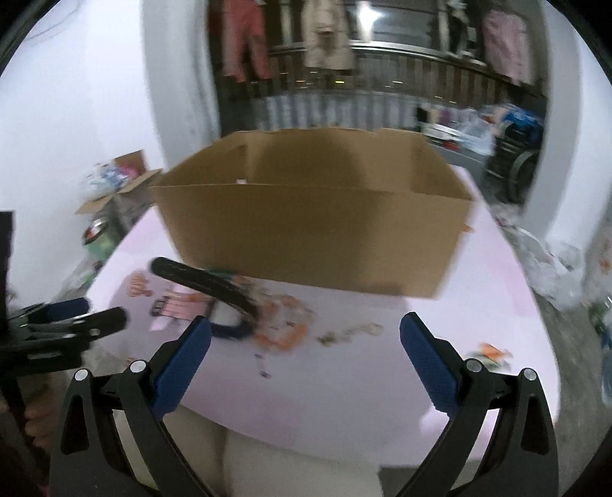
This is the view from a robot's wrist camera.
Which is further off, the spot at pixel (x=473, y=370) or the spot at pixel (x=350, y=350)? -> spot at pixel (x=350, y=350)
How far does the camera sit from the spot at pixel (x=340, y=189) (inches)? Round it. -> 7
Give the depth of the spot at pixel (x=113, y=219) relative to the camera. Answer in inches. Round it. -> 40
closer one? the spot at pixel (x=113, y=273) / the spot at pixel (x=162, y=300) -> spot at pixel (x=162, y=300)
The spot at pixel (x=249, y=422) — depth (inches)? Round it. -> 6
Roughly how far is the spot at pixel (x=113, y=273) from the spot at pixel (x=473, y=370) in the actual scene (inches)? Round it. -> 17
